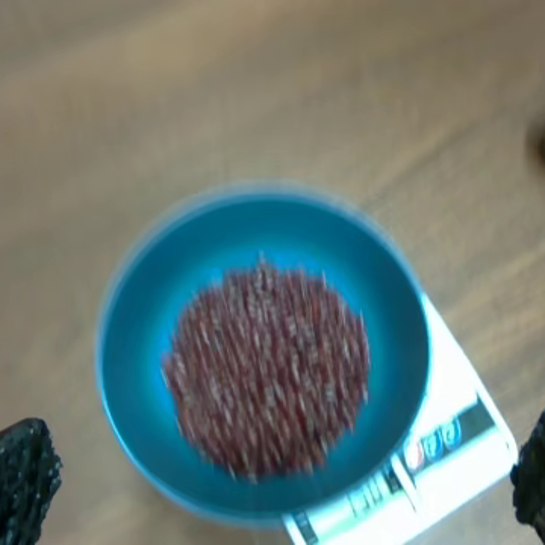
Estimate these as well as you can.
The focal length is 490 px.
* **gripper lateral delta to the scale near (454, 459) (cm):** right 10.0
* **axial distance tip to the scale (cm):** 15.6
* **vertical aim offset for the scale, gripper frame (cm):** down 17.0
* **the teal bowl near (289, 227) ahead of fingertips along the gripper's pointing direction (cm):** 21.2
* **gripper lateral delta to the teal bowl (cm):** left 0.4
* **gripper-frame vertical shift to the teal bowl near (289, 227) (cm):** down 3.5
